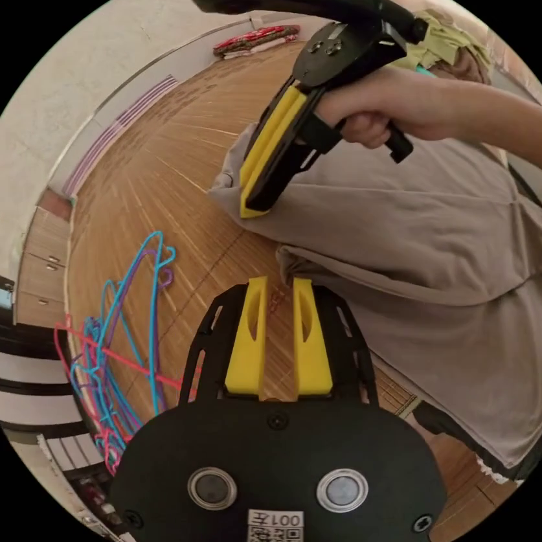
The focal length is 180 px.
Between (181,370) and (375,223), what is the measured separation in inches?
11.19

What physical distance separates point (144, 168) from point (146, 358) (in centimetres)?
51.6

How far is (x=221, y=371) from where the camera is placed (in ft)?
0.214

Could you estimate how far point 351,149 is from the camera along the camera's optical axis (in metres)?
0.206

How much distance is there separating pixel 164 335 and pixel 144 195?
0.339 meters

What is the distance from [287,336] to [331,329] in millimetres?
102

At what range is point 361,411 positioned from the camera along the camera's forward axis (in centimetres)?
4.3

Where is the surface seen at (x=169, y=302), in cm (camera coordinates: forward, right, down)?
(23.7, -14.7, 4.4)

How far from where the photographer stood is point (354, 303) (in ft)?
0.528

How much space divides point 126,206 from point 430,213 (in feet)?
2.045

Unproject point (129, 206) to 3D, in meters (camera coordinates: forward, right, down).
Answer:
(0.378, -0.372, -0.170)

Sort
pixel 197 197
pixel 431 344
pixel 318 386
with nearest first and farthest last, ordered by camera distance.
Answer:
pixel 318 386
pixel 431 344
pixel 197 197

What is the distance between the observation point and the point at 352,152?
204 mm

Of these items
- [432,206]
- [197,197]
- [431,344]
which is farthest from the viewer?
[197,197]

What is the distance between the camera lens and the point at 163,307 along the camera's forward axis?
0.239 m

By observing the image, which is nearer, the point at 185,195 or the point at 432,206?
the point at 432,206

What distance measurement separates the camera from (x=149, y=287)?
0.259 metres

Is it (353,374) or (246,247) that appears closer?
(353,374)

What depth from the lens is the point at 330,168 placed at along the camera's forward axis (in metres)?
0.204

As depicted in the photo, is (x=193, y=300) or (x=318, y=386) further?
(x=193, y=300)

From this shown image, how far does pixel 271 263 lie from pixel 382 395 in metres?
0.183

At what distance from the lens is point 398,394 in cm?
12.4

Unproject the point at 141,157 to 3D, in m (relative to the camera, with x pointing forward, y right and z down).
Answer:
(0.476, -0.461, -0.401)
